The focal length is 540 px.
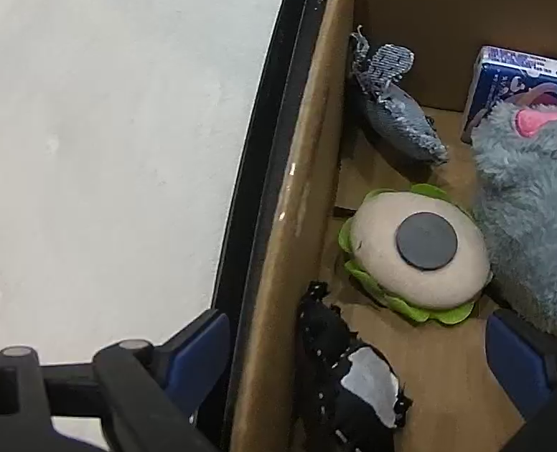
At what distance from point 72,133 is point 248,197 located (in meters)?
0.127

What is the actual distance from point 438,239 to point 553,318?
5.4cm

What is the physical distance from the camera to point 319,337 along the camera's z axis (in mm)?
167

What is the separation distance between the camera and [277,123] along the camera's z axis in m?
0.272

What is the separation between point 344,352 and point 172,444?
11.0 centimetres

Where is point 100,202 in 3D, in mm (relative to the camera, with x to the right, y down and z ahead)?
(-93, -11, 267)

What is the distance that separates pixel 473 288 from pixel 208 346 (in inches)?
4.53

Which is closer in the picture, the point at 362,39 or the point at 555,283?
the point at 555,283

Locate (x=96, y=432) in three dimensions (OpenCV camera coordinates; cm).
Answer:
(-8.0, 8.9, 20.9)

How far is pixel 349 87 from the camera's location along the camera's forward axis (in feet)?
0.745

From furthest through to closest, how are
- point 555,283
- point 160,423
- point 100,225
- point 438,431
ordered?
point 100,225
point 438,431
point 555,283
point 160,423

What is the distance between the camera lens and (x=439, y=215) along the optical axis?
0.671ft

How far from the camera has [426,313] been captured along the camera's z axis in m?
0.201

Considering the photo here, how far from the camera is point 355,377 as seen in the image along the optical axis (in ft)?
0.550

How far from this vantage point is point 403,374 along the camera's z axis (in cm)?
20.2

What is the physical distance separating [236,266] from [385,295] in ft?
0.209

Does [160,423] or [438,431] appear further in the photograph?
[438,431]

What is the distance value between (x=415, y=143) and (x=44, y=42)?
274 mm

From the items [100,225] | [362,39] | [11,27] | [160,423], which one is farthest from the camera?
[11,27]

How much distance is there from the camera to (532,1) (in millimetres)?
192

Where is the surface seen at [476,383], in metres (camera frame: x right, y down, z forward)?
(0.077, 0.064, 0.197)

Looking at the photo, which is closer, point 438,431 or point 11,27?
point 438,431

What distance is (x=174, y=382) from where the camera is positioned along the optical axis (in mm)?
106
